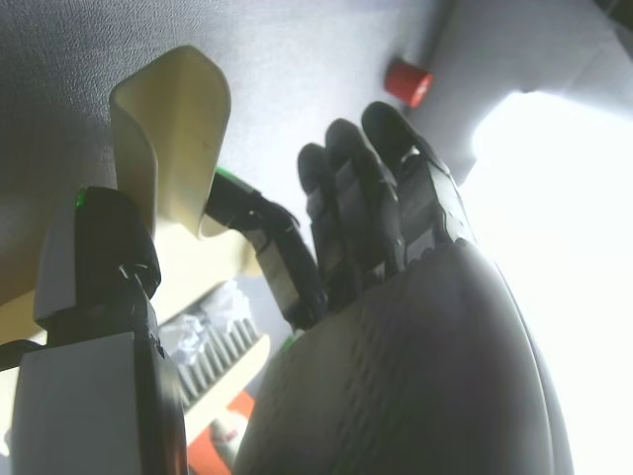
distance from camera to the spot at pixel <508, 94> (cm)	30
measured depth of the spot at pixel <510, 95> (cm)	30
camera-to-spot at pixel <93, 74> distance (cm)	10
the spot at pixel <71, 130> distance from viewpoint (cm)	11
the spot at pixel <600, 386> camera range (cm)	52
